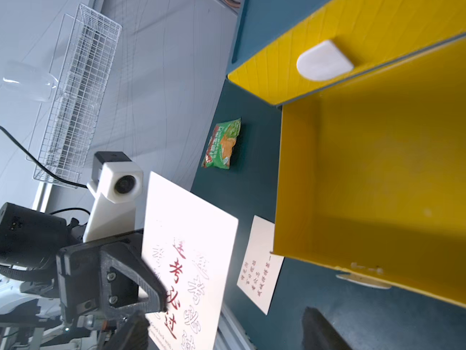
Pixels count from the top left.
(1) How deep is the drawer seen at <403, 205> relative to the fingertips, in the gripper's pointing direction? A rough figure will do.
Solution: 15 cm.
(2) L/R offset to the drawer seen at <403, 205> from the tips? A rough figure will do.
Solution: Right: 19 cm.
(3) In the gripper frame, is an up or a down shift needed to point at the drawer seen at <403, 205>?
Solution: Down.
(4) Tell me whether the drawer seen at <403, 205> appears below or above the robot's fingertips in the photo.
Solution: Above.
